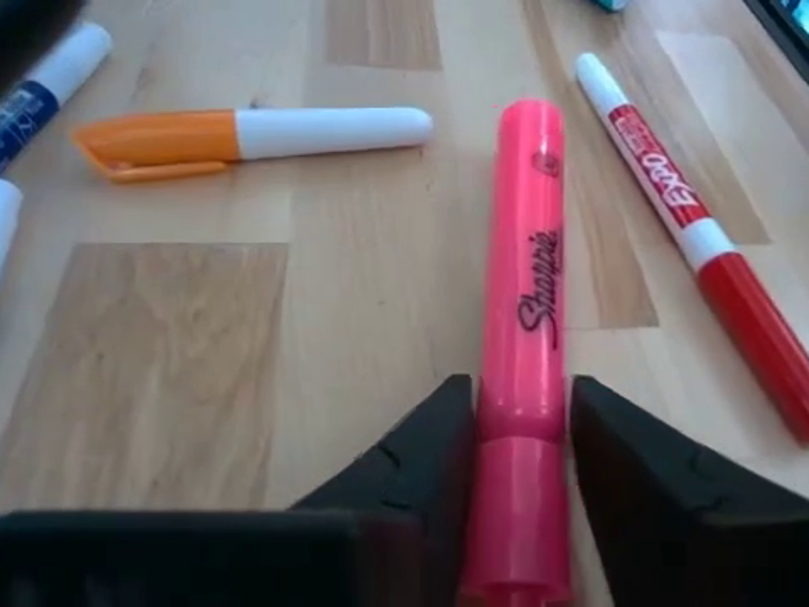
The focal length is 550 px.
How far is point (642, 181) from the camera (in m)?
0.154
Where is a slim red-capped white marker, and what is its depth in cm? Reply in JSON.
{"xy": [737, 297], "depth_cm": 12.9}
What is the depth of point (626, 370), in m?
0.123
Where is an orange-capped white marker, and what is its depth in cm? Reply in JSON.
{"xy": [176, 144], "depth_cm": 13.2}
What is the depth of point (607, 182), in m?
0.158
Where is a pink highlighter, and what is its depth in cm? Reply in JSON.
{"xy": [516, 574], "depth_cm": 8.3}
